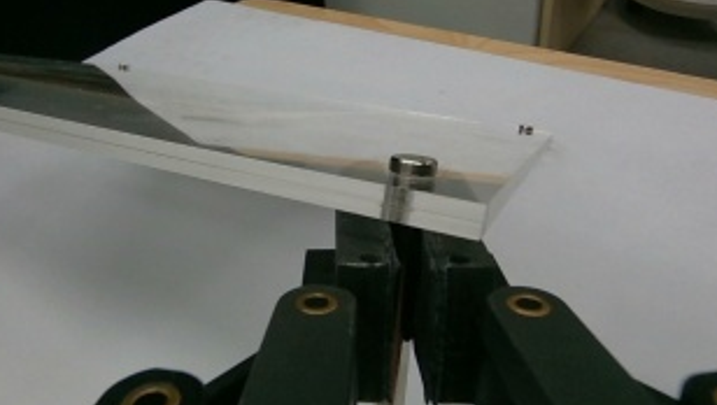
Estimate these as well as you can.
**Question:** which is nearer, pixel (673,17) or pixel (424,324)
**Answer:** pixel (424,324)

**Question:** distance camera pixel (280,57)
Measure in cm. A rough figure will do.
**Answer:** roughly 42 cm

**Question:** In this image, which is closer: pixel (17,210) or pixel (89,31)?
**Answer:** pixel (17,210)

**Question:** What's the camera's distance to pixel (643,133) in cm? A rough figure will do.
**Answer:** roughly 29 cm

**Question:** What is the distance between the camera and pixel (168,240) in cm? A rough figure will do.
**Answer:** roughly 27 cm

